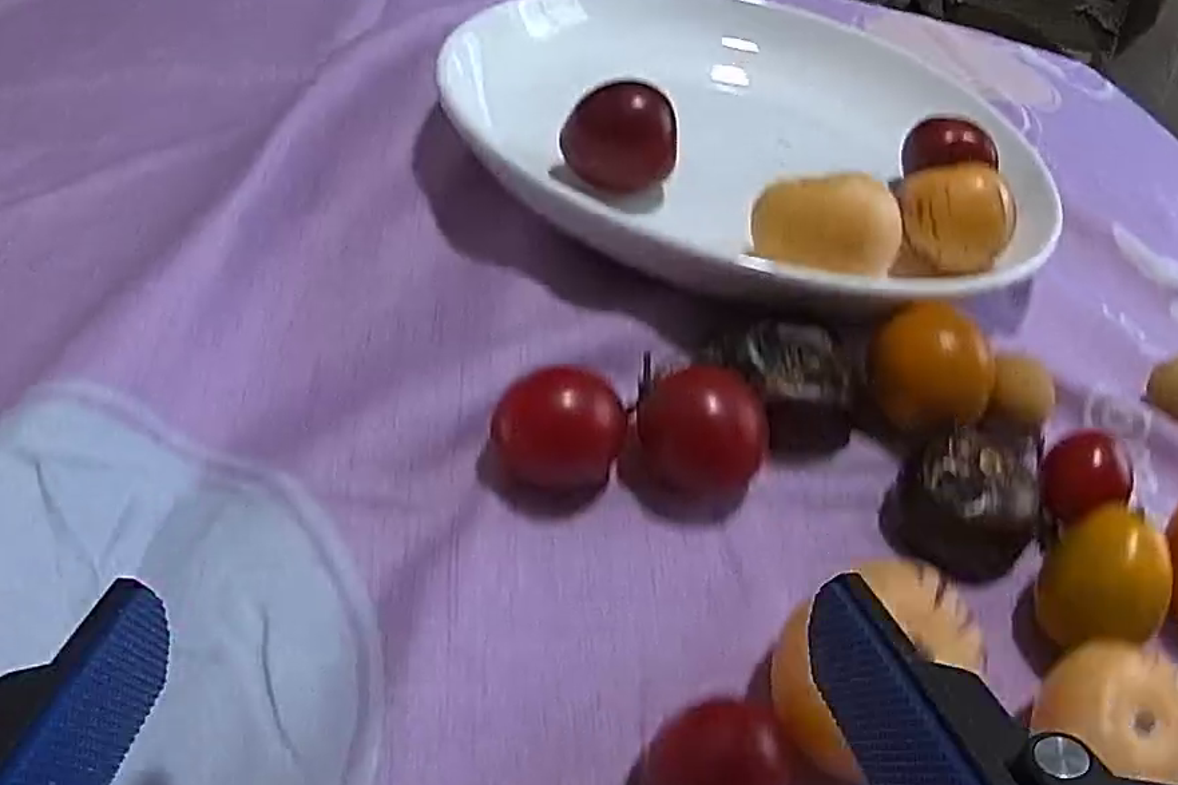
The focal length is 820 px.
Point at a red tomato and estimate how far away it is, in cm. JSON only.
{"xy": [556, 431], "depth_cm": 18.6}
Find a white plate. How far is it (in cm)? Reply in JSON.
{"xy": [772, 92], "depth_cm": 37.5}
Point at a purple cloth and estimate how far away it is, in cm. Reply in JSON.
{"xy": [193, 189], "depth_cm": 30.0}
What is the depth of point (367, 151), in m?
0.315
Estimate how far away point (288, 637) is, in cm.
16.7
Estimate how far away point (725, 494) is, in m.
0.191
